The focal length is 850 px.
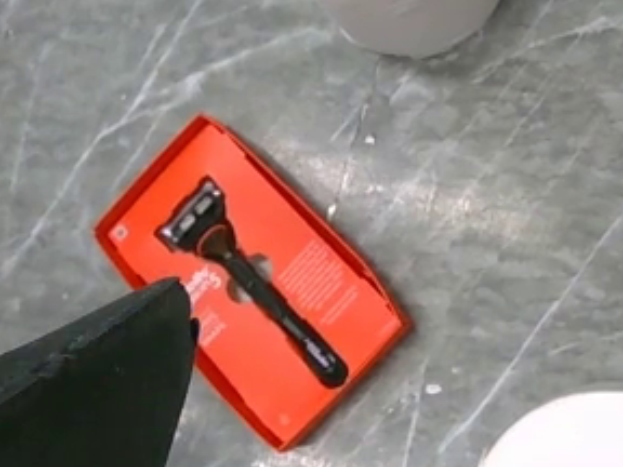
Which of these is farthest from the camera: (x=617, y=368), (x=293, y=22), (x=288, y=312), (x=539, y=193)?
(x=293, y=22)

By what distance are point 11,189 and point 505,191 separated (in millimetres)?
313

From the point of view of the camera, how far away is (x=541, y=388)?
0.425m

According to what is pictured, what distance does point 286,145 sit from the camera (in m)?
0.501

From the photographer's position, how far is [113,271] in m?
0.532

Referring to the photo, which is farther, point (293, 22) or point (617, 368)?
point (293, 22)

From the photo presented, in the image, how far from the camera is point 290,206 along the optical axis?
1.570 ft

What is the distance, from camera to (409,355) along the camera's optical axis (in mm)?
455

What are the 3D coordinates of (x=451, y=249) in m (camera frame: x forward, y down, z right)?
(0.454, 0.009, 0.075)

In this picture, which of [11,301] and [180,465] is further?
[11,301]

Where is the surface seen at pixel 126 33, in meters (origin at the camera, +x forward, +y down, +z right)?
(0.555, -0.126, -0.114)

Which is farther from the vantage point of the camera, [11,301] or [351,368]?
[11,301]

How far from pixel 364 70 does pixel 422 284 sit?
12.9 cm

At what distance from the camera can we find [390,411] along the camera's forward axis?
45.5cm

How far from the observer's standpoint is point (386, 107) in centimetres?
48.0

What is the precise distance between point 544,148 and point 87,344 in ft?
1.190

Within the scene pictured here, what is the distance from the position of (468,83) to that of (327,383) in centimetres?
18.0

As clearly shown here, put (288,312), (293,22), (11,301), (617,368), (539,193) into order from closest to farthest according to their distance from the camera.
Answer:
(617,368), (539,193), (288,312), (293,22), (11,301)

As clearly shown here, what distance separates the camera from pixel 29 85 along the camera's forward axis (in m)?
0.577

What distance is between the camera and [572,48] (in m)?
0.444

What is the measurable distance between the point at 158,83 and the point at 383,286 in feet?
0.636

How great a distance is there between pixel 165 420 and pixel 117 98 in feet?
1.415

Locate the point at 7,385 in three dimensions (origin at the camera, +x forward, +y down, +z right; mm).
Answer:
(104, 17, -34)
